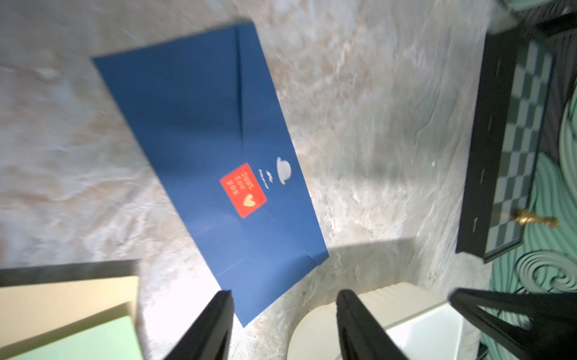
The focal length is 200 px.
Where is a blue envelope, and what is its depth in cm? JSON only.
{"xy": [191, 88], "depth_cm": 14.4}
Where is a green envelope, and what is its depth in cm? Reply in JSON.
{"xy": [109, 341], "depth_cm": 13.6}
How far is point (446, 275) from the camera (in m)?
0.374
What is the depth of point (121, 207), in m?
0.135
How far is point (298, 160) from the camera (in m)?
0.194
